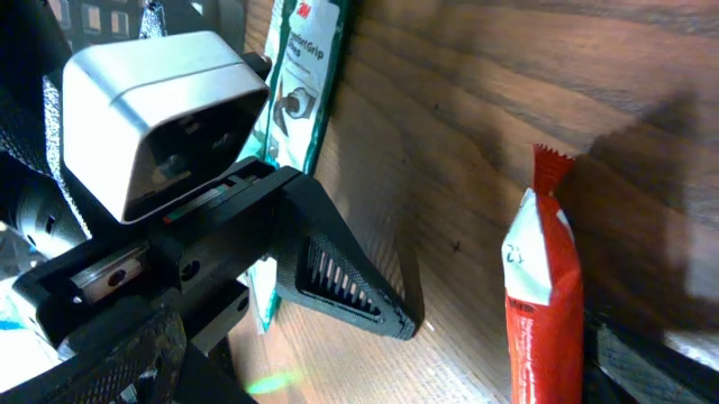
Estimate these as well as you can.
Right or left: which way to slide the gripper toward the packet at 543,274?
The lateral correction needed for the packet at 543,274 is to the right.
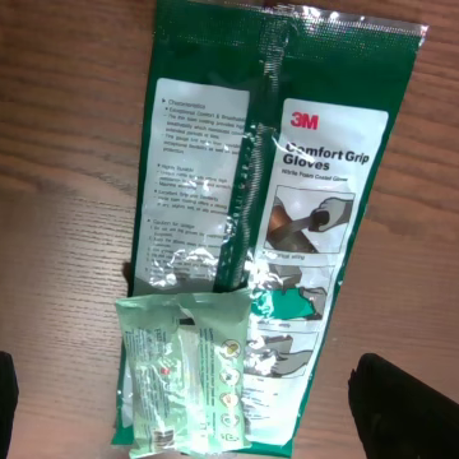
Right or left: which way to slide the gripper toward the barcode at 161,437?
The lateral correction needed for the barcode at 161,437 is to the left.
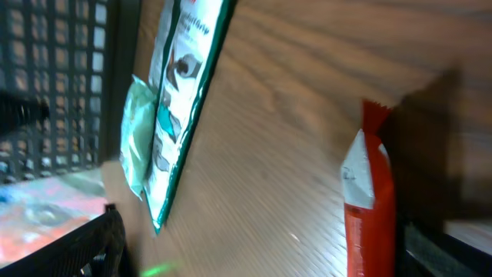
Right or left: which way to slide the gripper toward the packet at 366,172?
The lateral correction needed for the packet at 366,172 is to the right.
